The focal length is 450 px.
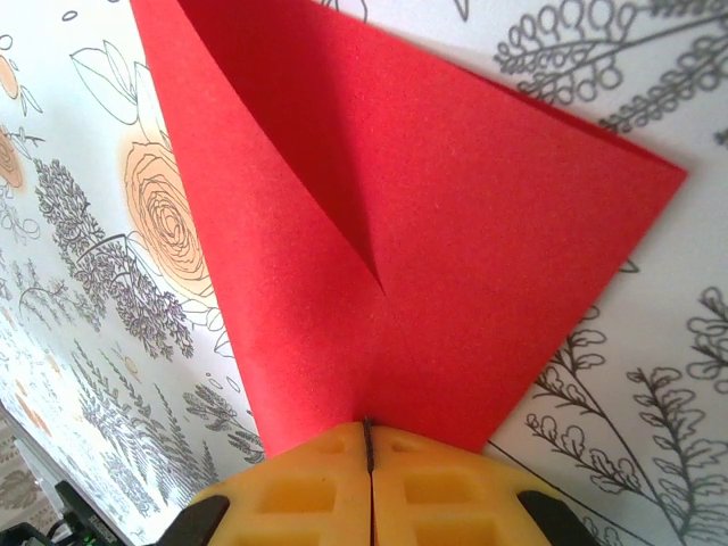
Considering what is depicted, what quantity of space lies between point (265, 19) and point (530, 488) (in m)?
0.077

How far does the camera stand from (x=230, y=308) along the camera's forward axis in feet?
0.320

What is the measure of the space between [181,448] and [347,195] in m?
0.154

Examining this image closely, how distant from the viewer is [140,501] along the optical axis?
10.69 inches

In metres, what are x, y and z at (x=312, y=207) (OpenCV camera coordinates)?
(-0.009, -0.010, 0.071)

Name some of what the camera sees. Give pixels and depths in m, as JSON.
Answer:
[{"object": "tapering wedge", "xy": [455, 251], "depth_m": 0.060}]

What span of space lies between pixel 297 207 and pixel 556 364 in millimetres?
45

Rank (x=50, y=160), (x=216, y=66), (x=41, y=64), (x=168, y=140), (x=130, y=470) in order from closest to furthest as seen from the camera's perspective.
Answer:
(x=216, y=66) < (x=168, y=140) < (x=41, y=64) < (x=50, y=160) < (x=130, y=470)

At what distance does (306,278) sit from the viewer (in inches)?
3.05

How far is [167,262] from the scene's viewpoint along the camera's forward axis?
116 millimetres

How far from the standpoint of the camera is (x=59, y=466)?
0.443 metres

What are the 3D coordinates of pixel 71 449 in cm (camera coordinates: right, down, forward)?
(-24.0, 14.3, 35.5)

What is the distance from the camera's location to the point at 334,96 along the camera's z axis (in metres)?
0.060

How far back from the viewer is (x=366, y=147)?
6.1cm

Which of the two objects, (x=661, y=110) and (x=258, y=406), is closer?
(x=661, y=110)

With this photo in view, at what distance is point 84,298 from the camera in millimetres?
171

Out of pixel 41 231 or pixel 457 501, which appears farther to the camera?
pixel 41 231

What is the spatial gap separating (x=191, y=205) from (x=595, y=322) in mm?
77
